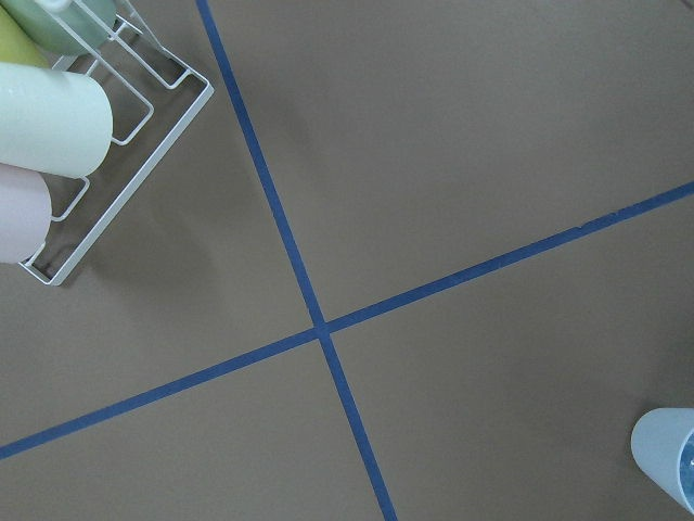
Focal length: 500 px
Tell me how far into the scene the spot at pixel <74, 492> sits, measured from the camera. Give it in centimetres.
42.0 centimetres
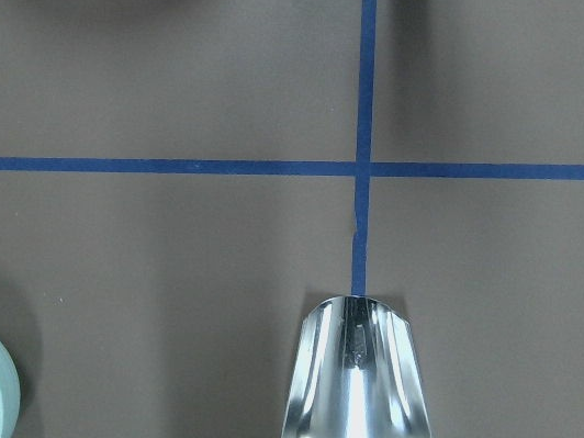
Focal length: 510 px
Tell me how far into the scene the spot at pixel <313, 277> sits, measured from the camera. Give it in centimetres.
36.2 centimetres
